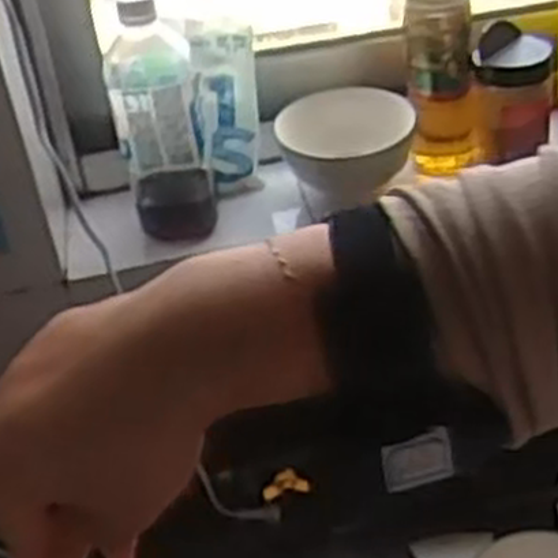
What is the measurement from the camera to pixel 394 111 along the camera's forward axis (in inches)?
35.69

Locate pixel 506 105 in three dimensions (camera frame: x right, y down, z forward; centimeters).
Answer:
(18.4, -14.0, 85.5)

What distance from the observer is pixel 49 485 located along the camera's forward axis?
39.5cm

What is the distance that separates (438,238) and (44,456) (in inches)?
6.14

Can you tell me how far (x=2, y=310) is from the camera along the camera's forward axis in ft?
2.833

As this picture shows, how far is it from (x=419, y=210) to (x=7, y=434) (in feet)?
0.537

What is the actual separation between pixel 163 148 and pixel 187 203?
57mm

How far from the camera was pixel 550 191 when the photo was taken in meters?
0.363

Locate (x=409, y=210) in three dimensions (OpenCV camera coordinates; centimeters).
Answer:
(4.6, -2.4, 37.2)

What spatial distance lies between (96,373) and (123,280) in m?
0.477

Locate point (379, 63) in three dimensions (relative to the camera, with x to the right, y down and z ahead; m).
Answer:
(0.091, -0.194, 0.965)

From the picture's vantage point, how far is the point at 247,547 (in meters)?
0.900

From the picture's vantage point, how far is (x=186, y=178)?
34.41 inches

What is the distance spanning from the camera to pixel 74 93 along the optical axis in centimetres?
93.8

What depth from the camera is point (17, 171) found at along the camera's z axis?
80.7 centimetres

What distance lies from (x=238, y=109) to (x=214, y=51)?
5.2 cm

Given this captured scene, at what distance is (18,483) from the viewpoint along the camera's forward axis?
1.307 ft
